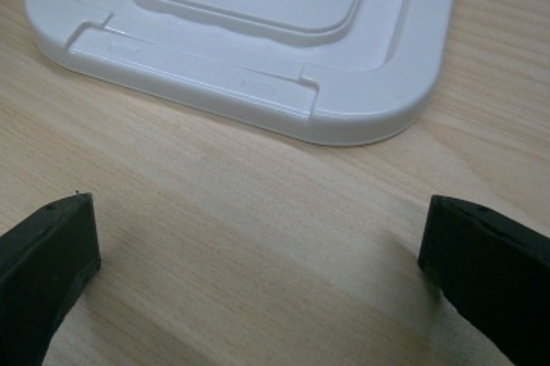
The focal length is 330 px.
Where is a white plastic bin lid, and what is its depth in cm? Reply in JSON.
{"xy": [315, 69], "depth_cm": 11.4}
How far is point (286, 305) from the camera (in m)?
0.091
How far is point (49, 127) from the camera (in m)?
0.119
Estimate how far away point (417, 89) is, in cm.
11.0
